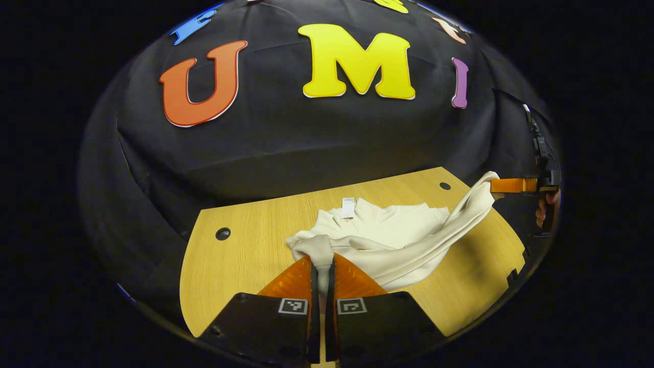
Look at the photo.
From where the picture was taken, point (344, 69) is about 11.5 inches away.
Between point (320, 83) and point (225, 179), the object deeper in the scene is point (225, 179).
Measured from the camera, point (226, 140) is 13.4 inches away.
Along the camera's viewing axis, point (258, 165) is 16.8 inches out.
From the viewpoint of this photo, point (229, 284) is 11.0 inches away.
The distance separating point (226, 140) and point (258, 165) is roughly 4.9 inches.
The range from the camera to point (266, 131) is 14.4 inches.
